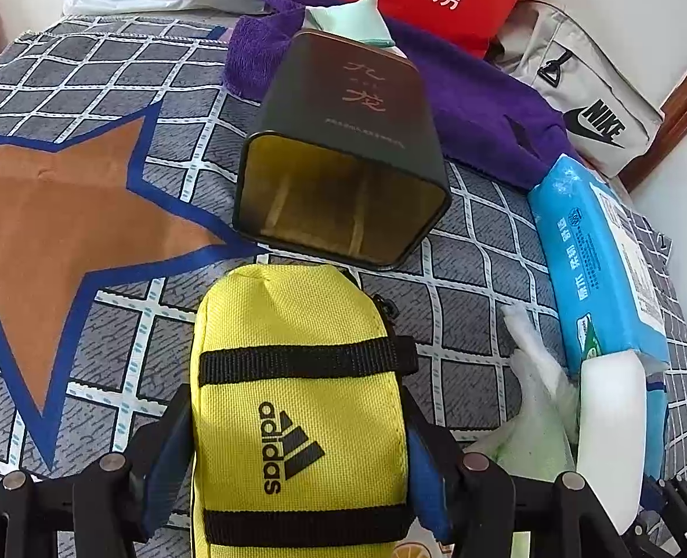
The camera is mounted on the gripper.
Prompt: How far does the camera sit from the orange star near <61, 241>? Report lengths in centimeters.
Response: I'd say 12.1 centimeters.

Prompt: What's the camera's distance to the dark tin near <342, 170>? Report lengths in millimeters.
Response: 124 millimeters from the camera.

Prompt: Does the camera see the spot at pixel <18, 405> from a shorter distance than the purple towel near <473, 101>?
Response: Yes.

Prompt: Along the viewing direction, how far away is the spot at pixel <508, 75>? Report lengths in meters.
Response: About 0.369 meters.

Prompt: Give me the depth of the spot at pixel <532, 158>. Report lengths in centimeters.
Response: 24.5 centimeters.

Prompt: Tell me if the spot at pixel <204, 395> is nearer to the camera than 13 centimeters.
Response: Yes.

